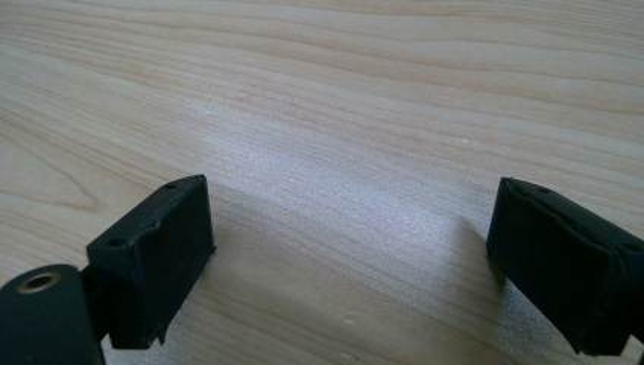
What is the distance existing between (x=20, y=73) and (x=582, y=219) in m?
0.192

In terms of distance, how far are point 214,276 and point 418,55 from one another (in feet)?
0.370

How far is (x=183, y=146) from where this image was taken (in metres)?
0.116

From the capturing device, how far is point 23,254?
0.099m

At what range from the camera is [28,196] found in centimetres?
10.8

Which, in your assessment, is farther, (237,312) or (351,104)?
(351,104)

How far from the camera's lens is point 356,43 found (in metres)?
0.138

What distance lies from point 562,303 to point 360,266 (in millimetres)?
48

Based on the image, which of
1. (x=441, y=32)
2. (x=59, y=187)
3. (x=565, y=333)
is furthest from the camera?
(x=441, y=32)

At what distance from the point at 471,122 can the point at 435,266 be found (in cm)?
5.6

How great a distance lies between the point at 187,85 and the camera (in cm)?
12.8

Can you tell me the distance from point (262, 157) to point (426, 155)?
0.185 ft

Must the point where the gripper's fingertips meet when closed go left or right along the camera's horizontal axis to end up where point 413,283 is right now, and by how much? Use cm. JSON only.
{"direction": "right", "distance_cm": 1.8}

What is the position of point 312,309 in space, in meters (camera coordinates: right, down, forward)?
(-0.003, 0.035, 0.092)

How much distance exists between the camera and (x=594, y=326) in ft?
0.198

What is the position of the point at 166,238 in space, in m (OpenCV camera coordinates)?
(-0.032, 0.012, 0.068)

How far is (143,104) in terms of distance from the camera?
4.90 inches

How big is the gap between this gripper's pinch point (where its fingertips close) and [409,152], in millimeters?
27

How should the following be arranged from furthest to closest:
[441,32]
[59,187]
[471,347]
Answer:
[441,32] > [59,187] > [471,347]

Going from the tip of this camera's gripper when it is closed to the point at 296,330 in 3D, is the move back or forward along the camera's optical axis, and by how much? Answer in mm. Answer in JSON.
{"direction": "back", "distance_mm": 23}

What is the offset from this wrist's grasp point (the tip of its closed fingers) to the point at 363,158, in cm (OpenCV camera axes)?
(0.6, -1.5, 0.1)

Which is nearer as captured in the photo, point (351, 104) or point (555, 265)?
point (555, 265)

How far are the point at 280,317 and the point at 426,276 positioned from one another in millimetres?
43

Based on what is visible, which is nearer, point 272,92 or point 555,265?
point 555,265

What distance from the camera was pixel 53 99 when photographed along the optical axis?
4.96 inches

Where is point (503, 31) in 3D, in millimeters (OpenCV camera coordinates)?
(78, -65, 141)

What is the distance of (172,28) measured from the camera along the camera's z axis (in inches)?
5.62
